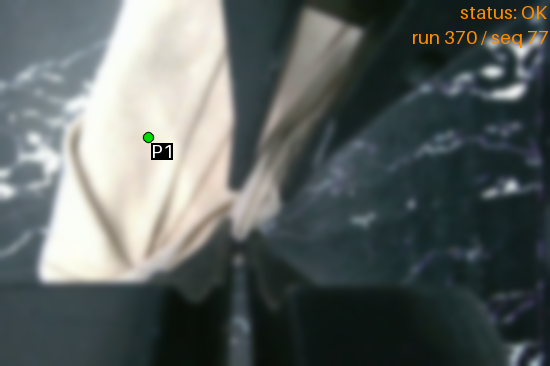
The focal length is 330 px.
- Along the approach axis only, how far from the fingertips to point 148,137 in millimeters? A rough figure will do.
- Still 49 mm.
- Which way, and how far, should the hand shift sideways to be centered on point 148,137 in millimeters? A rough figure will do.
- About 48 mm left.
